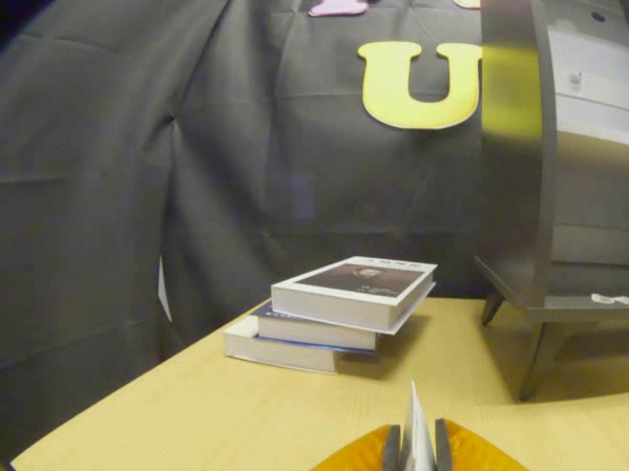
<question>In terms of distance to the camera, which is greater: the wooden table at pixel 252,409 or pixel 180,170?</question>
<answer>Pixel 180,170.</answer>
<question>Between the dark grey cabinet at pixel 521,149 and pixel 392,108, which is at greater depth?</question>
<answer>Pixel 392,108.</answer>
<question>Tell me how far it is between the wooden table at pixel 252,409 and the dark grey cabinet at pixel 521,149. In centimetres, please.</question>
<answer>45.0cm.</answer>
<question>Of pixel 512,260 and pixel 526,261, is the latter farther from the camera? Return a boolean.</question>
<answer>False</answer>
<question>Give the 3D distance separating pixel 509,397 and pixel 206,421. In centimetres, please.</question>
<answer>35.4cm.</answer>
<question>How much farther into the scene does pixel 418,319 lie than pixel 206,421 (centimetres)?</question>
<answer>28.8cm.</answer>
